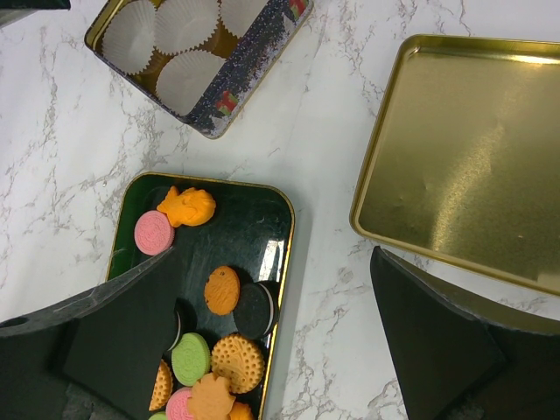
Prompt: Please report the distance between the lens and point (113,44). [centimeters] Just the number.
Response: 37

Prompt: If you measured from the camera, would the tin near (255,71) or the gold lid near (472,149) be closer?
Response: gold lid

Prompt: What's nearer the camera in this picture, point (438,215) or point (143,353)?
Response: point (143,353)

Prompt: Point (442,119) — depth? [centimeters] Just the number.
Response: 27

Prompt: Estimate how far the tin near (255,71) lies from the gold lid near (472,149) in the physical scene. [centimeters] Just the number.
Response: 20

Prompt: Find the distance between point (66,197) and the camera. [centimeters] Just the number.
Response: 40

